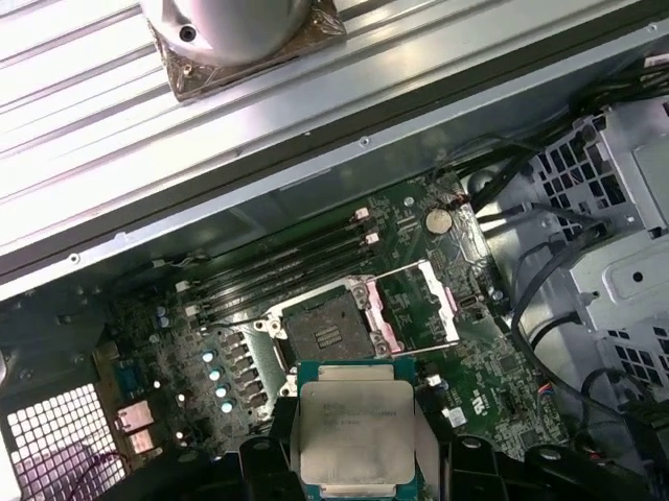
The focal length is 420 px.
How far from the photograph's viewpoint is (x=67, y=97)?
36.6cm

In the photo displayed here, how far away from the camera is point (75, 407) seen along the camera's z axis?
0.867 feet

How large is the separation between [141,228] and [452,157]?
231 millimetres

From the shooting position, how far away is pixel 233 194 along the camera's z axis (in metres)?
0.18

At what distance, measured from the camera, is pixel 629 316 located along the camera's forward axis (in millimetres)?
240

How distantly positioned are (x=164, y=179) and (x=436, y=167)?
0.23 meters

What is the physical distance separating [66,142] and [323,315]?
0.28 m

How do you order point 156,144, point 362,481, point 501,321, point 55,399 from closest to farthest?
point 362,481
point 55,399
point 501,321
point 156,144

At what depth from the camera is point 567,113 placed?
309 mm

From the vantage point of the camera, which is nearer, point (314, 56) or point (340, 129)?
point (340, 129)

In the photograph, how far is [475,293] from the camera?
323 mm

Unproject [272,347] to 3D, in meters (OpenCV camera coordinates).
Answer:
(-0.046, 0.072, 0.323)

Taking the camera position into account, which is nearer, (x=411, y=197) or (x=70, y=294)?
(x=70, y=294)

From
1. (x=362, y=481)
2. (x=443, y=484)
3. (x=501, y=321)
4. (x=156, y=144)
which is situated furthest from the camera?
(x=156, y=144)

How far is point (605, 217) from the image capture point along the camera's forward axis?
0.900ft

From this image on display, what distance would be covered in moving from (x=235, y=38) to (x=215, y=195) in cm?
20.8

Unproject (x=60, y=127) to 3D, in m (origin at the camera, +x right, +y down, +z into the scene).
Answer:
(-0.241, -0.113, 0.364)

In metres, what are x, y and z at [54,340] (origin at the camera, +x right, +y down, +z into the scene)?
(-0.159, 0.049, 0.235)

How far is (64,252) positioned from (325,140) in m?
0.13

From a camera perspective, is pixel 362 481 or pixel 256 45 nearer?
pixel 362 481

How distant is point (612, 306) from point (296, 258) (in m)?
0.21

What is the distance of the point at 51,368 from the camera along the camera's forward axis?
0.785 ft

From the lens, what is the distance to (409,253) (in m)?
0.33
